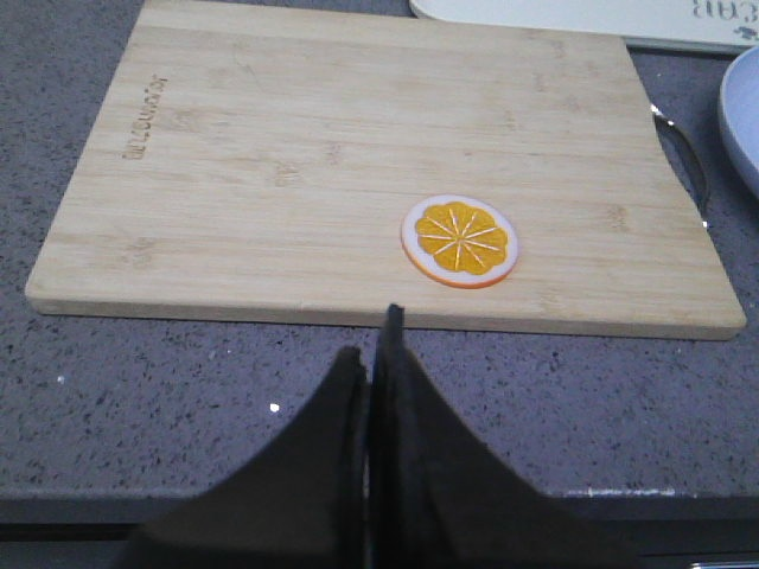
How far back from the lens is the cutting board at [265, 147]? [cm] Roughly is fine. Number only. 32
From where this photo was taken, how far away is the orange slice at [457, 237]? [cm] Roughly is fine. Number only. 29
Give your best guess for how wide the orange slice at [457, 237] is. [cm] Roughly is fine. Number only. 6
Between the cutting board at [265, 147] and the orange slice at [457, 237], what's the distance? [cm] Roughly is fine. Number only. 12
